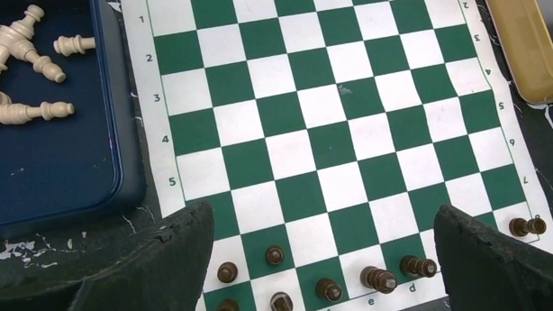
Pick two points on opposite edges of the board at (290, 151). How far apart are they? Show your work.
Actual size ≈ 33.2 cm
Endpoints: (154, 179), (513, 107)
Size in pixels = √((513 − 154)² + (179 − 107)²) = 366 px
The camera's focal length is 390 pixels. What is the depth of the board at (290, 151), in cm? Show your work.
Distance = focal length × actual size / size in pixels = 390 × 33.2 / 366 = 35.4 cm
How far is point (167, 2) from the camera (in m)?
0.344
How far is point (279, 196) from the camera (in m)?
0.325
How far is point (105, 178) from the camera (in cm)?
30.5
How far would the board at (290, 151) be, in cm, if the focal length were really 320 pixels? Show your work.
Distance = focal length × actual size / size in pixels = 320 × 33.2 / 366 = 29.0 cm
